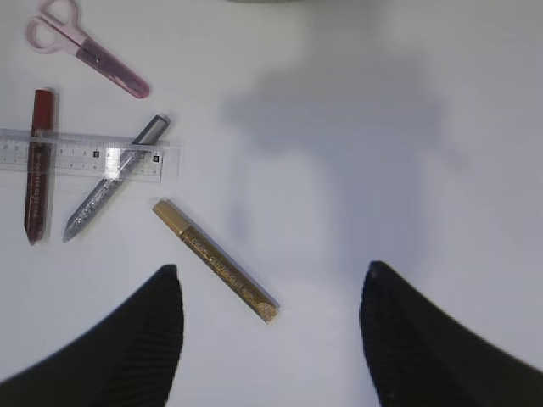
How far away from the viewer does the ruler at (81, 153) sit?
~0.341 metres

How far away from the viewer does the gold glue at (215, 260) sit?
~0.330 metres

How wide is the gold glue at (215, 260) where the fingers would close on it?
~0.019 metres

